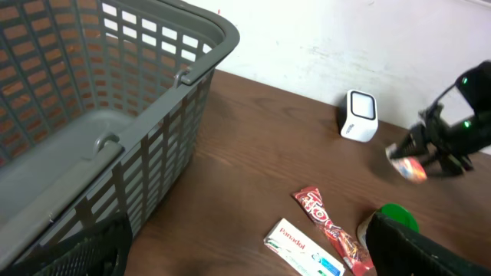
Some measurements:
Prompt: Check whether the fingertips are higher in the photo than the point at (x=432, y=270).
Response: yes

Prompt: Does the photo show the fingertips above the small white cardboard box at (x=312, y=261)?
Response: yes

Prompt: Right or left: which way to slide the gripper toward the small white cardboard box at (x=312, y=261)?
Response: right

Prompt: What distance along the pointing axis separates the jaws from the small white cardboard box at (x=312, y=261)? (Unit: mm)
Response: roughly 197 mm

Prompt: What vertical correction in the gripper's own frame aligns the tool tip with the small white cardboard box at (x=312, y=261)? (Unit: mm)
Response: 279 mm down

